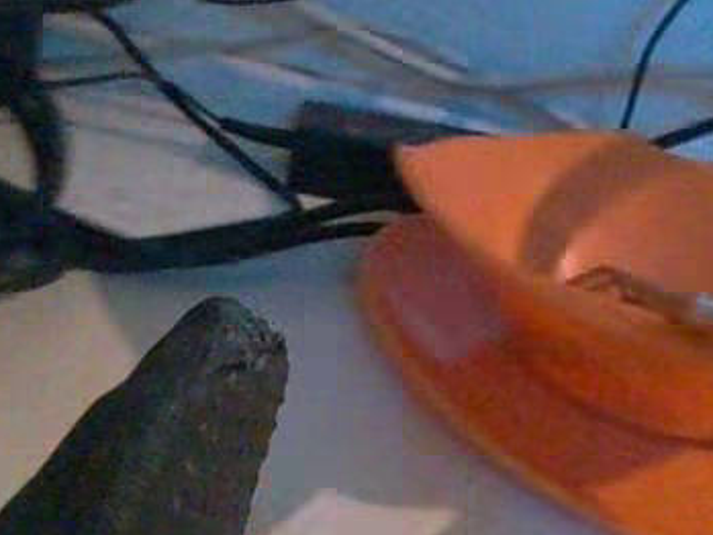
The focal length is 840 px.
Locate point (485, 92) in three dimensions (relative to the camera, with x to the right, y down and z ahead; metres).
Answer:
(0.066, -0.089, 0.423)

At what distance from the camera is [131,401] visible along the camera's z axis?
79 millimetres

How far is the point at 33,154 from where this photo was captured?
11.07 inches

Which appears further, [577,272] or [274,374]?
[577,272]

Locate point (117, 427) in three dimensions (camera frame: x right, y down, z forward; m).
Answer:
(-0.021, 0.014, 0.075)

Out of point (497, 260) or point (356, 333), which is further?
point (356, 333)

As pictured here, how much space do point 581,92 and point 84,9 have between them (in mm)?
248

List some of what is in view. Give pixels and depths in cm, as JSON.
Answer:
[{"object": "orange bowl", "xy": [673, 303], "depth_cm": 22.2}, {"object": "orange plate", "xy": [634, 476], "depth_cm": 22.6}]

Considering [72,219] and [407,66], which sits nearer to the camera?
[72,219]

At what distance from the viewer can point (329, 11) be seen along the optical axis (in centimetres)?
42.2

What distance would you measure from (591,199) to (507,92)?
0.349 feet

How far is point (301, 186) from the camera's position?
393mm

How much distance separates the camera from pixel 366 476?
21.9cm

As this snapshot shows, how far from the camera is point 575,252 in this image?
325 mm

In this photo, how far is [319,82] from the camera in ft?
1.433

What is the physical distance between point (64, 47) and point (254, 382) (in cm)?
39.1

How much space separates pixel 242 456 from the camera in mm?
89
